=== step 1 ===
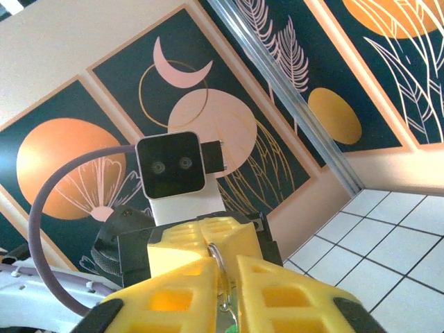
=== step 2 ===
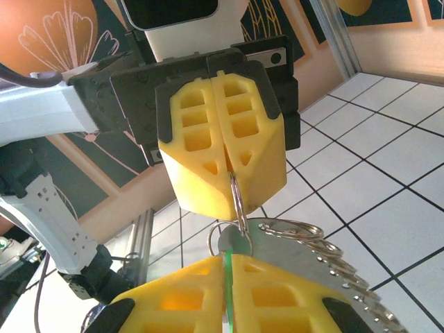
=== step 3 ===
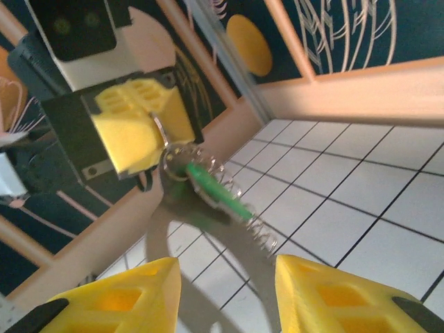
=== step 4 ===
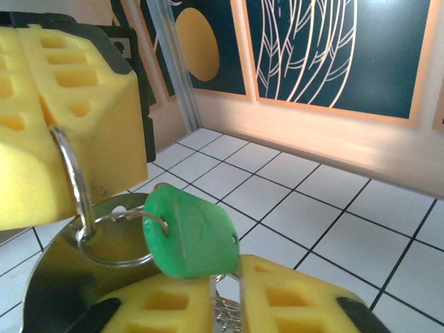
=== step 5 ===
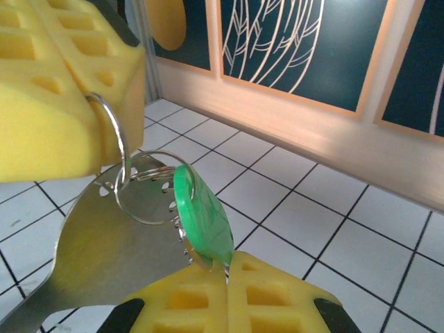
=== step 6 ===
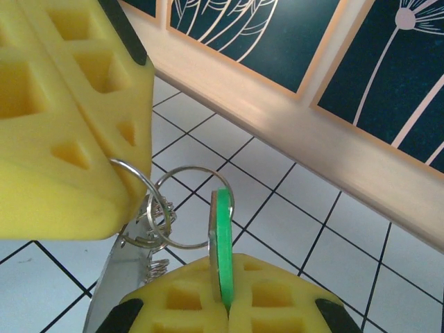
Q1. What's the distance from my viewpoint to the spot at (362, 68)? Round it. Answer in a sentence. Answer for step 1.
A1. The spot at (362, 68) has a depth from the camera of 55 centimeters.

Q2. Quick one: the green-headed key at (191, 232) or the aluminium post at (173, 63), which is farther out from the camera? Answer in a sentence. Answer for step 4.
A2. Comparing the aluminium post at (173, 63) with the green-headed key at (191, 232), the object at greater depth is the aluminium post.

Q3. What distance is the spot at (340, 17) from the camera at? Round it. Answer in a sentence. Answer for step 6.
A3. The camera is separated from the spot at (340, 17) by 40 centimeters.

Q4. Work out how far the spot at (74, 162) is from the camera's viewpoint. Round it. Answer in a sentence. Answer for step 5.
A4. Along the camera's viewing axis, the spot at (74, 162) is 6 centimeters out.

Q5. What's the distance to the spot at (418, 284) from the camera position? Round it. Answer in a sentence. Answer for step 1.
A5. From the lens, the spot at (418, 284) is about 43 centimeters away.

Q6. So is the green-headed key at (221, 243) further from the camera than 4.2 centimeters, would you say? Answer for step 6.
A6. yes

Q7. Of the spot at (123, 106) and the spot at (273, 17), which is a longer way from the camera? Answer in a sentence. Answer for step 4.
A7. Comparing the spot at (273, 17) and the spot at (123, 106), the more distant object is the spot at (273, 17).

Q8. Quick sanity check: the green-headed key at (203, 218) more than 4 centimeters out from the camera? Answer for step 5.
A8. yes

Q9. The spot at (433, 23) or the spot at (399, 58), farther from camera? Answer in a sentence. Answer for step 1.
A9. Looking at the spot at (433, 23) and the spot at (399, 58), the one further back is the spot at (399, 58).

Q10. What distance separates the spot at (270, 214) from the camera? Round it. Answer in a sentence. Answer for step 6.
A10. The camera is separated from the spot at (270, 214) by 45 centimeters.

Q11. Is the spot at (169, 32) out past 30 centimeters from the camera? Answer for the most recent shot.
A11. yes

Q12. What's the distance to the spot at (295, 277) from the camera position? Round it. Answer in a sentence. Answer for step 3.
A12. The spot at (295, 277) is at a depth of 7 centimeters.

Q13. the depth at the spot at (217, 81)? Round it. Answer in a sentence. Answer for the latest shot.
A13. The spot at (217, 81) appears at a camera distance of 59 centimeters.

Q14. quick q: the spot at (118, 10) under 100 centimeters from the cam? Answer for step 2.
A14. yes

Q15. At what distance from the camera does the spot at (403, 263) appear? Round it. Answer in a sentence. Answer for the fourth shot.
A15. Seen from the camera, the spot at (403, 263) lies at a depth of 35 centimeters.

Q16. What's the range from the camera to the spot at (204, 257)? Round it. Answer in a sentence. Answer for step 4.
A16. In camera coordinates, the spot at (204, 257) has a depth of 7 centimeters.

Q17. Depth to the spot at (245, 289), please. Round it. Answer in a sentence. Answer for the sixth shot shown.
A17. The distance between the lens and the spot at (245, 289) is 7 centimeters.

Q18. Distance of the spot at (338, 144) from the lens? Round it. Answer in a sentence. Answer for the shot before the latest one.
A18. The distance between the lens and the spot at (338, 144) is 53 centimeters.

